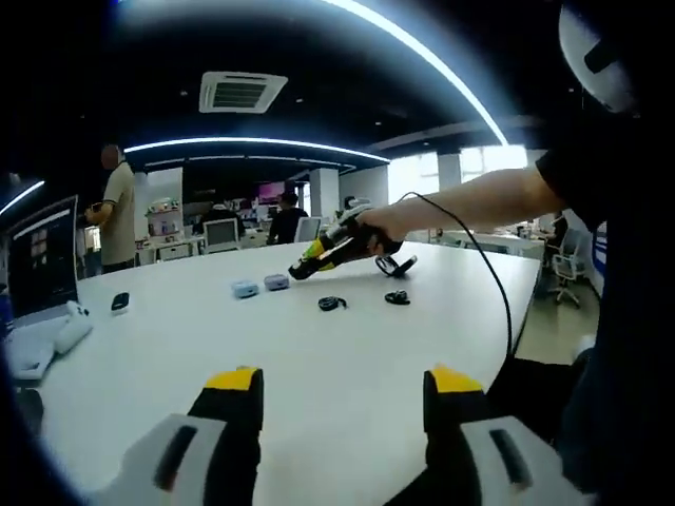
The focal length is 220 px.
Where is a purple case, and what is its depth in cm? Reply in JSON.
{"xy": [276, 281], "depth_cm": 42.8}
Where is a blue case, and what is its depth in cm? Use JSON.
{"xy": [245, 289], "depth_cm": 38.4}
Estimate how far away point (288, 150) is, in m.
4.777
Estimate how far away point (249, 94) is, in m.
1.809
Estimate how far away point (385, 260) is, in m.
0.541
